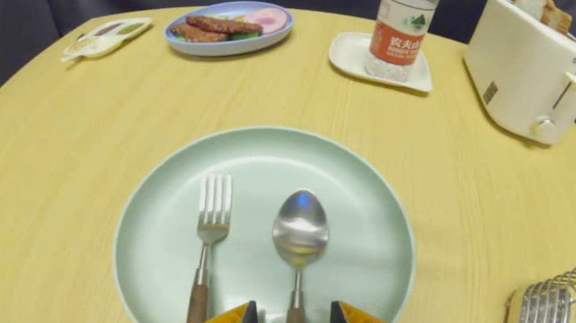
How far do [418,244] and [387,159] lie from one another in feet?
0.317

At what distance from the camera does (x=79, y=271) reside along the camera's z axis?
167 millimetres

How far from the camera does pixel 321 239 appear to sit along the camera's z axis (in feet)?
0.618

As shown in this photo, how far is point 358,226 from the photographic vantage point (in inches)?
7.96

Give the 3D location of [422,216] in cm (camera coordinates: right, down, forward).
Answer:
(11.0, 5.0, 21.4)

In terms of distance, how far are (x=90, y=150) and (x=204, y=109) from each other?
5.37 inches

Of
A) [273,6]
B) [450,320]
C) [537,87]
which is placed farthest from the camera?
[273,6]

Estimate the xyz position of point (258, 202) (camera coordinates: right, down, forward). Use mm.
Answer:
(-23, 35, 216)

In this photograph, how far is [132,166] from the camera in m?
0.242

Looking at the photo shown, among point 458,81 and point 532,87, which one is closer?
point 532,87

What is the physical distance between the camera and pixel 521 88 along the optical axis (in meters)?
0.237

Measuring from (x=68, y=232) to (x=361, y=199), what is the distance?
0.250m

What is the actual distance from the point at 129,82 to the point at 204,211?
26.8 centimetres

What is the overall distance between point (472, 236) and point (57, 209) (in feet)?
1.228

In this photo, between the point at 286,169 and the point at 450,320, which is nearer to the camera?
the point at 450,320

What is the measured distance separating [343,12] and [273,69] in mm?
382

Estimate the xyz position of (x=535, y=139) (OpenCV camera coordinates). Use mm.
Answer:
(313, -40, 267)

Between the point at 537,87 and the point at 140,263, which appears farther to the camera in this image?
the point at 537,87

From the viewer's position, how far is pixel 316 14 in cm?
52.6

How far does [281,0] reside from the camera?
0.590m

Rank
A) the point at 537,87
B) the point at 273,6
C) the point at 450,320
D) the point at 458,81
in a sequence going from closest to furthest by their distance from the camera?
the point at 450,320 → the point at 537,87 → the point at 458,81 → the point at 273,6

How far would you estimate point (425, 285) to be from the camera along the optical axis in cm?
17.2

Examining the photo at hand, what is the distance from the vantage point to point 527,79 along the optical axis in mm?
224
